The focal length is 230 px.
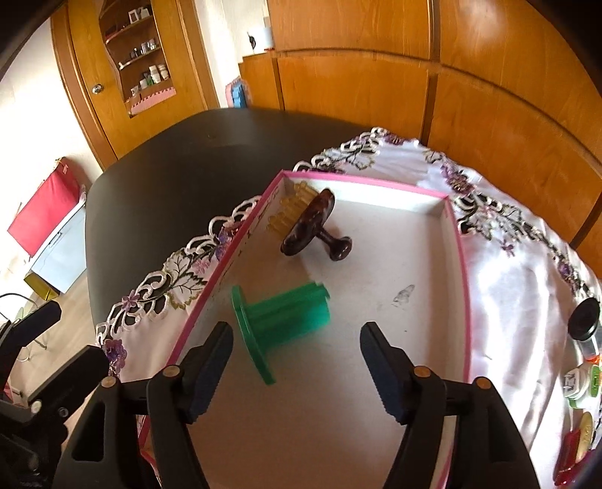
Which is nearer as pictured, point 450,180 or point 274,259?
point 274,259

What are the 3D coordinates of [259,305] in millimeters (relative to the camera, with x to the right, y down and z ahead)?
(-23, 28, 147)

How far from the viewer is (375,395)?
13.2 cm

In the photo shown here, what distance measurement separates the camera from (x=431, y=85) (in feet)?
0.853

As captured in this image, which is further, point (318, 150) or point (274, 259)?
point (318, 150)

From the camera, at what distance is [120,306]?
0.666ft

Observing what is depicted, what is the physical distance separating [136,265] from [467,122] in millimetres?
553

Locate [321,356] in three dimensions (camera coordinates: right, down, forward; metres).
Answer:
(0.018, 0.066, 0.155)

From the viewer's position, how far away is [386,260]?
19.5 centimetres

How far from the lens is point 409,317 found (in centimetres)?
16.1

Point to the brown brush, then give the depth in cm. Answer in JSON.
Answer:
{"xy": [312, 226], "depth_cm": 16.9}

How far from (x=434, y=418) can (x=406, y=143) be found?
402mm

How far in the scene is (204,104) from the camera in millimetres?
1431

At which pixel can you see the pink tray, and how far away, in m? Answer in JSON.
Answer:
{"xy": [465, 301], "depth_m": 0.133}

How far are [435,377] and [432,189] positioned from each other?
10.31 inches

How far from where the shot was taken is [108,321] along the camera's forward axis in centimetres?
19.1

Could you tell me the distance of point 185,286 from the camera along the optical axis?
0.209 m

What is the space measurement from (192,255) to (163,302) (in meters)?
0.060
